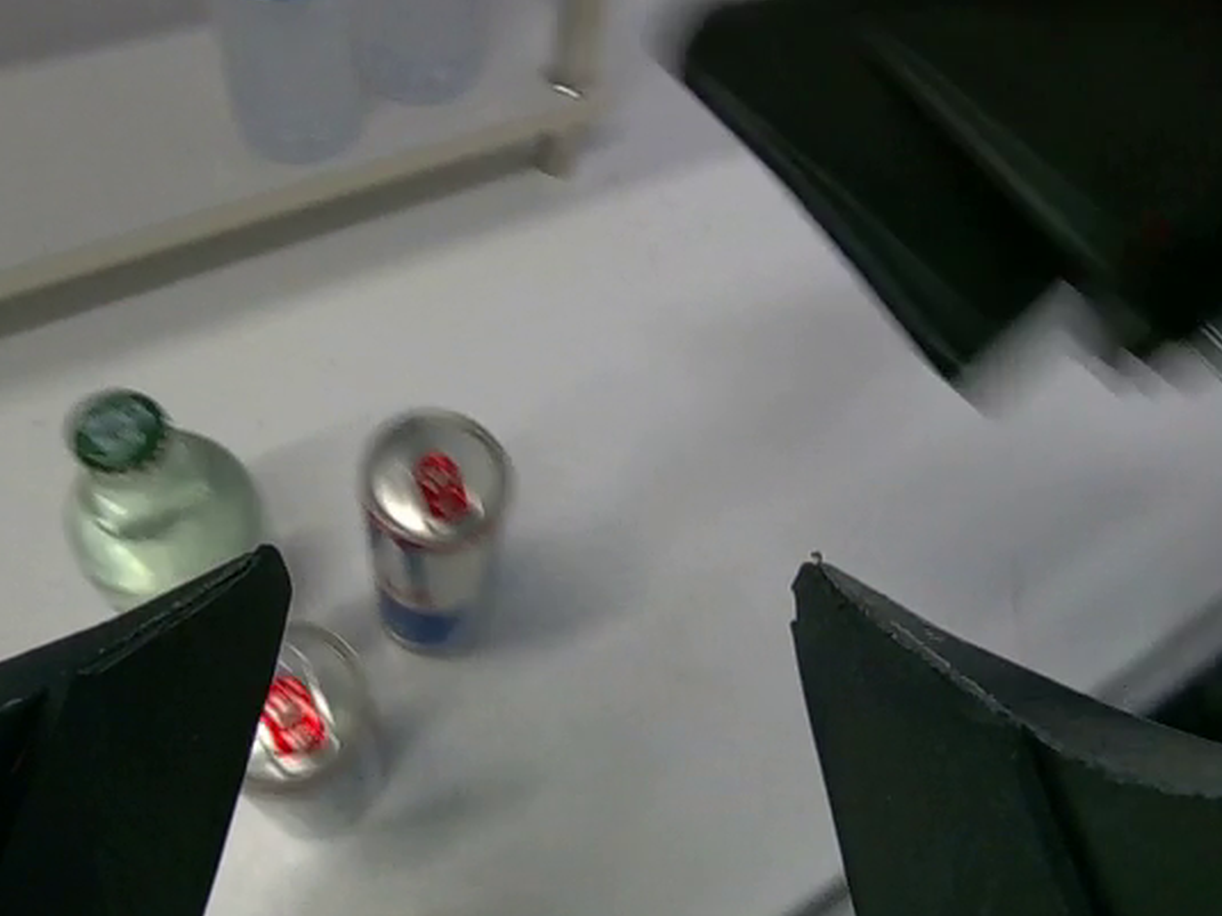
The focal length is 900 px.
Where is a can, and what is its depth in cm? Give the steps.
Pixel: (435, 471)
Edge pixels: (366, 517), (498, 544)
Size in pixels = √((498 - 366)² + (544 - 517)²) = 135 px
Real size ≈ 4.8 cm
Distance = focal length × real size / size in pixels = 900 × 4.8 / 135 = 32.0 cm
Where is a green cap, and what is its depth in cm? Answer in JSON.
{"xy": [115, 430], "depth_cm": 26.0}
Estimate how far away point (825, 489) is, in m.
0.484
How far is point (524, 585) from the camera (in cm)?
43.4
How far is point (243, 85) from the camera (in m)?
0.420
